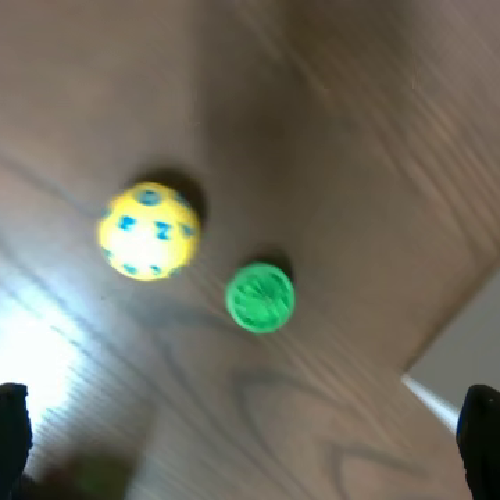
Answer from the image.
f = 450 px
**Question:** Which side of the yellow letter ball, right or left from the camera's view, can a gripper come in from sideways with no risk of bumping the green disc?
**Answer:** left

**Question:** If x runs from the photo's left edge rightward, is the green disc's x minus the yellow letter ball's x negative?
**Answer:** no

